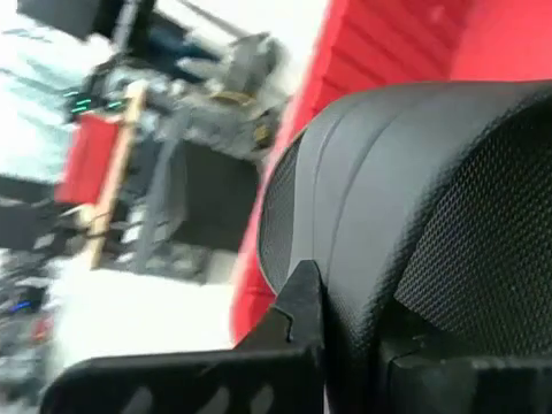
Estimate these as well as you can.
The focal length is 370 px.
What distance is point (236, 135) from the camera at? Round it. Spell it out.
two hundred eighty-eight centimetres
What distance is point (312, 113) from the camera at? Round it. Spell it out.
thirty-seven centimetres
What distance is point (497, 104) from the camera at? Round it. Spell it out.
six centimetres
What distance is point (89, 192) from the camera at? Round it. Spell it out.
two hundred thirty centimetres
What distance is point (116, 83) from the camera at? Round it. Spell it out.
two hundred sixty-two centimetres
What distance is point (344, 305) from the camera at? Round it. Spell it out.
eight centimetres
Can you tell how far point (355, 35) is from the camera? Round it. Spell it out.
thirty-eight centimetres
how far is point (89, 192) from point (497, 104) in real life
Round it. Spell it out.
two hundred fifty-three centimetres
